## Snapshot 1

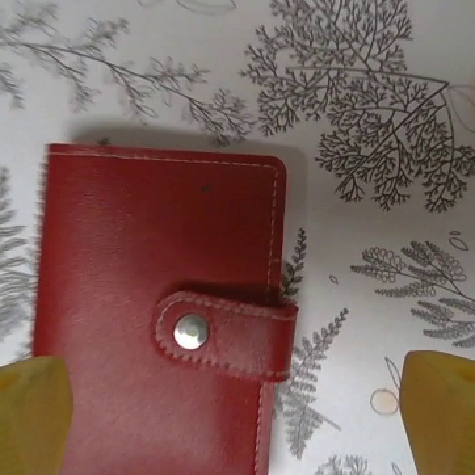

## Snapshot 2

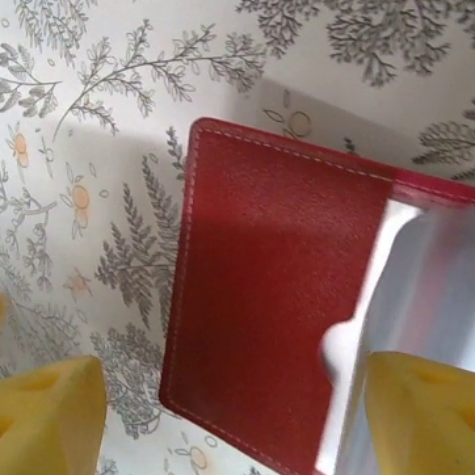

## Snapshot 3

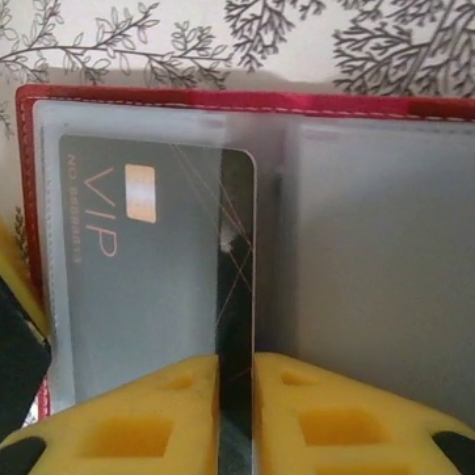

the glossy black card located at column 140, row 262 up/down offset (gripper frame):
6 mm up.
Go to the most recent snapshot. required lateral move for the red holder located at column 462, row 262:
Right.
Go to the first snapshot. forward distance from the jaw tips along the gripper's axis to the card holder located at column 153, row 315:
50 mm.
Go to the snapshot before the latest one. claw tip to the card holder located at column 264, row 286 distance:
56 mm.
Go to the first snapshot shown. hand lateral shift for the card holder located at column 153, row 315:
23 mm to the left.
